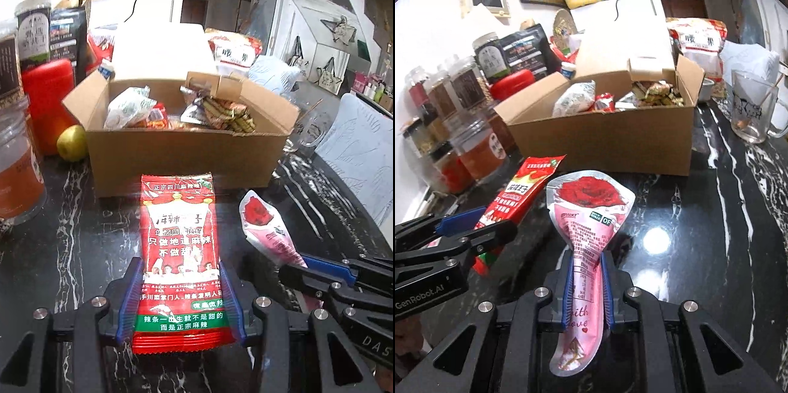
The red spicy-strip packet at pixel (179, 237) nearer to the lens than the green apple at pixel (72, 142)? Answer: Yes
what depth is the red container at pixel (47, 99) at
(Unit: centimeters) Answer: Approx. 20.5 cm
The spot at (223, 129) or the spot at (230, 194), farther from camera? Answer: The spot at (223, 129)
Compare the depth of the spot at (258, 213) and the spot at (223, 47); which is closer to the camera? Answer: The spot at (258, 213)
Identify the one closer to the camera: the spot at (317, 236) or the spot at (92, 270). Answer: The spot at (92, 270)
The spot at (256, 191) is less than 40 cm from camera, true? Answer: Yes
